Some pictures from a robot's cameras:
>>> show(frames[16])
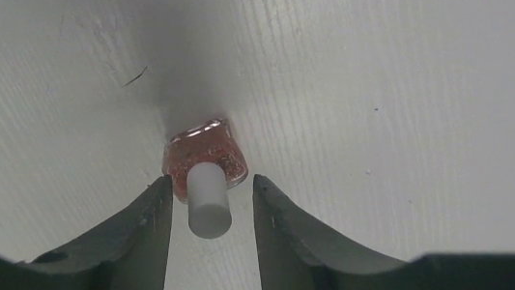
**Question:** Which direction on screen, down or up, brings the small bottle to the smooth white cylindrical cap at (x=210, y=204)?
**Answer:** down

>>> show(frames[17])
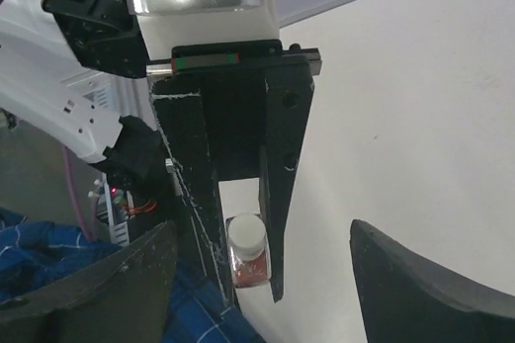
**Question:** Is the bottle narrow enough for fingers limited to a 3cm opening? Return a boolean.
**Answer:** true

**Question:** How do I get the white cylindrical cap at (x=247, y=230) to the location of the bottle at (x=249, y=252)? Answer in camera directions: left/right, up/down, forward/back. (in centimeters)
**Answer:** right 0.1, down 1.1 and forward 0.6

